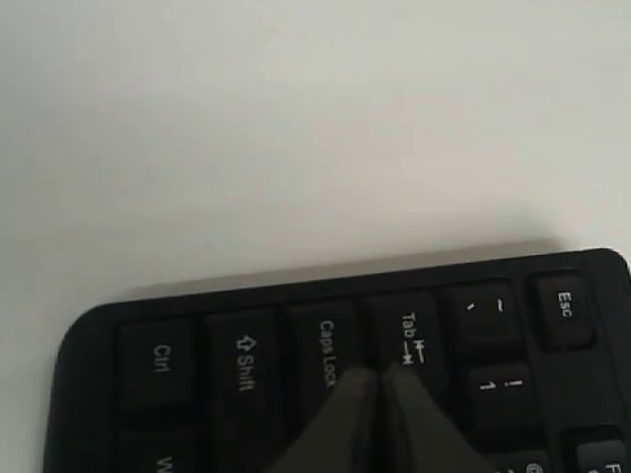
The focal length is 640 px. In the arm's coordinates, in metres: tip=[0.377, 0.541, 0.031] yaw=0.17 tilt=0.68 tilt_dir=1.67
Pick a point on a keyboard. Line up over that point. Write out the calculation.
Keyboard: pixel (183, 394)
Spot straight below the gripper: (362, 456)
Error right in the picture ≈ -0.041 m
Error up in the picture ≈ 0.012 m
Picture right, in the arm's axes = (cos(yaw), sin(yaw)) = (cos(0.17), sin(0.17)) = (0.986, 0.169)
Picture up, in the arm's axes = (-sin(yaw), cos(yaw)) = (-0.169, 0.986)
Move = error right × picture right + error up × picture up = -0.041 × (0.986, 0.169) + 0.012 × (-0.169, 0.986) = (-0.042, 0.005) m
Target = tip + move = (0.377, 0.541) + (-0.042, 0.005) = (0.335, 0.546) m
Distance to move = √((-0.042)² + 0.005²) = 0.042 m
Lined up before moving (within 0.02 m)? 0.042 ≥ 0.02, so no
